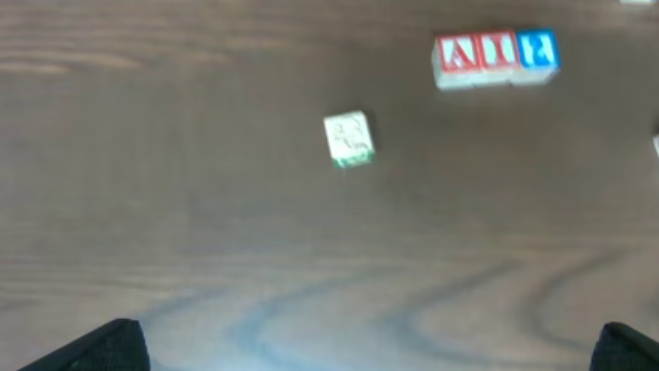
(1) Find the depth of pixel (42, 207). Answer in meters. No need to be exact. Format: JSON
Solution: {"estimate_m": 0.39}
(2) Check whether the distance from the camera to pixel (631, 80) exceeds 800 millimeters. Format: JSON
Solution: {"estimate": false}
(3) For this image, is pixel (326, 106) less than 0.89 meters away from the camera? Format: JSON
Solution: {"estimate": true}
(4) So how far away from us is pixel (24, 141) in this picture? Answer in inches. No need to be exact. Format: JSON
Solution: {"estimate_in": 16}
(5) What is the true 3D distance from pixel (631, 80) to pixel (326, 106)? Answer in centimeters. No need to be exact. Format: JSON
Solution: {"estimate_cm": 25}
